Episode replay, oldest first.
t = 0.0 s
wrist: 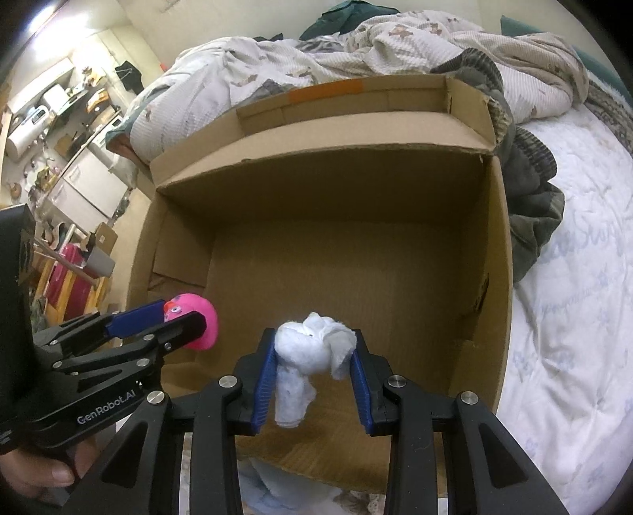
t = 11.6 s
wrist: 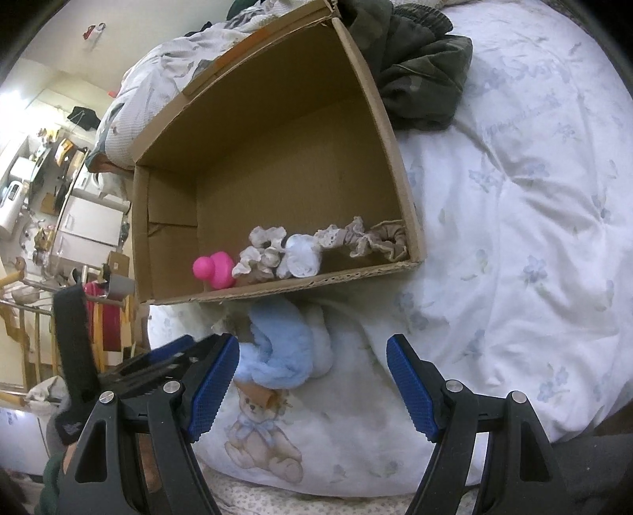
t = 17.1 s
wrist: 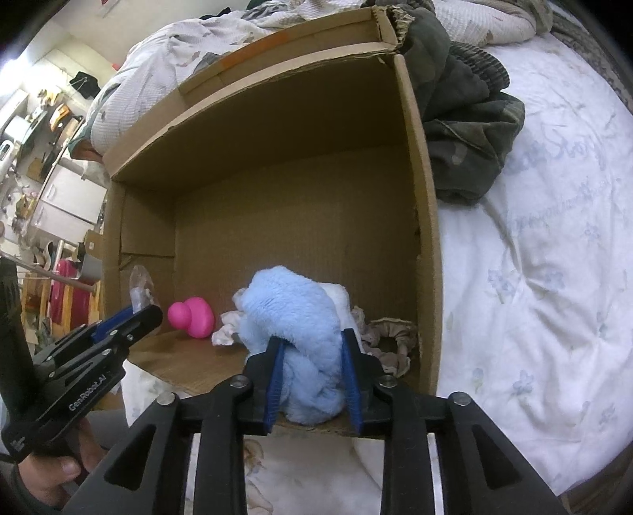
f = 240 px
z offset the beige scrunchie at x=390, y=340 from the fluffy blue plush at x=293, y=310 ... 6.8 centimeters
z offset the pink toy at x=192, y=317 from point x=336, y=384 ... 12.5 centimeters
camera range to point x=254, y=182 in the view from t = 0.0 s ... 17.4 centimeters
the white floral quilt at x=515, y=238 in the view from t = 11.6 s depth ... 14.1 centimeters
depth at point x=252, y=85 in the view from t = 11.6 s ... 16.3 centimeters
